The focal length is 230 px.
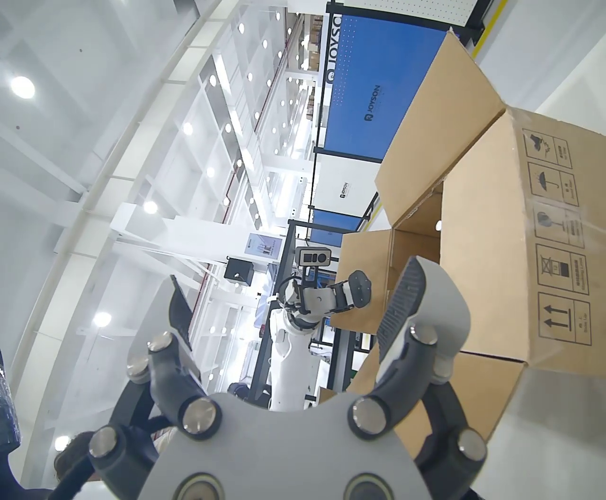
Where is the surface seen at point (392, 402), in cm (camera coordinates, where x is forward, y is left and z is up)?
(6.1, -2.6, -4.1)

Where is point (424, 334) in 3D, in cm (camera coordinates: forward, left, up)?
(7.3, -4.1, -2.7)

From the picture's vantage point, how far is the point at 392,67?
1744mm

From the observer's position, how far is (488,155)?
0.714ft

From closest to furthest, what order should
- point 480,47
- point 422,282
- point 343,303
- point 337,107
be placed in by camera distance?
point 422,282 < point 343,303 < point 480,47 < point 337,107

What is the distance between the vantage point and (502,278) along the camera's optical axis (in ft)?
0.601

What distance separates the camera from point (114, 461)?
57mm

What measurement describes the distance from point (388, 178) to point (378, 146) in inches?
91.74

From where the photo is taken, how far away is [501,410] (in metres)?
0.148

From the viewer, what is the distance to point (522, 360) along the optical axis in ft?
0.497

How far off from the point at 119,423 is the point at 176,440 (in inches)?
1.23

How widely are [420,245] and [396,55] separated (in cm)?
201.0

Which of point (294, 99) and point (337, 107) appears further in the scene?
point (294, 99)

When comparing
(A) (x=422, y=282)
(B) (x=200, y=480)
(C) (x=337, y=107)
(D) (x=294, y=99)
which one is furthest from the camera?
(D) (x=294, y=99)

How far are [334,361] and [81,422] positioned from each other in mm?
4344

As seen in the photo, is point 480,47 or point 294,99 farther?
point 294,99

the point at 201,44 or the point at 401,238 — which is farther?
the point at 201,44

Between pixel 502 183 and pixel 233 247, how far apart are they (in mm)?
3949

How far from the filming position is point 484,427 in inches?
5.96

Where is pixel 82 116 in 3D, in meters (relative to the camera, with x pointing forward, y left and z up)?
(2.665, 2.746, 1.718)

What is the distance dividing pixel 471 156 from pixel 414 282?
24.8cm

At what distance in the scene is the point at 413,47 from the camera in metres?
1.586

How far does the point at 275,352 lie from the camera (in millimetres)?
476
